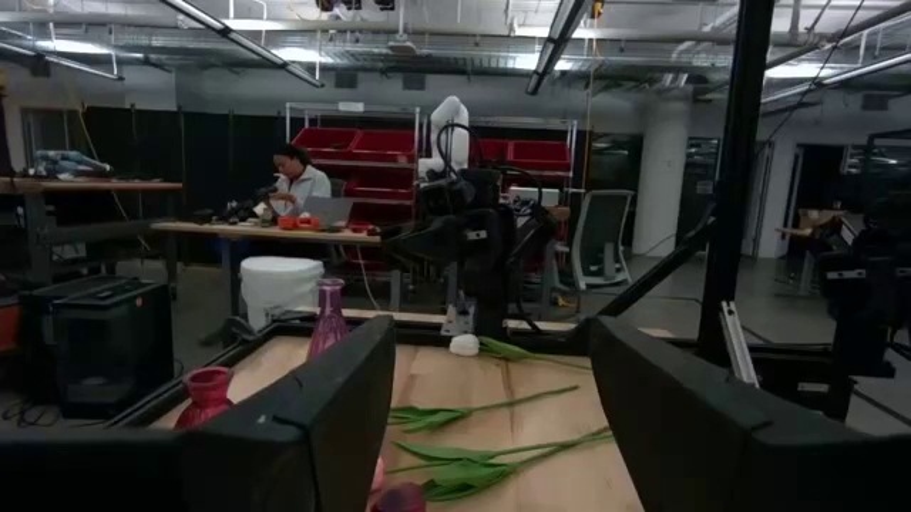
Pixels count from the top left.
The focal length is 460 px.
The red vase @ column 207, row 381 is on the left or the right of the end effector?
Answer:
From what I can see, left.
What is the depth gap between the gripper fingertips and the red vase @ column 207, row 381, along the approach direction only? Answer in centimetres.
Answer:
About 20.9 cm.
